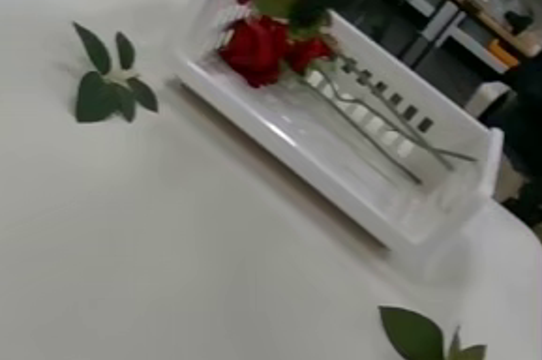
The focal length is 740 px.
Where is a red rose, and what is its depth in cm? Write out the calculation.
Pixel: (257, 51)
Edges: (228, 42), (282, 58)
Span in pixels = √((282 - 228)² + (58 - 42)²) = 56 px
True span ≈ 6.9 cm
Distance from the camera = focal length × true span / span in pixels = 740 × 6.9 / 56 = 91.2 cm
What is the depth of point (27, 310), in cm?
46.5
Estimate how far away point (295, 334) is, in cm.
59.4
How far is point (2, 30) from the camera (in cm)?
71.8
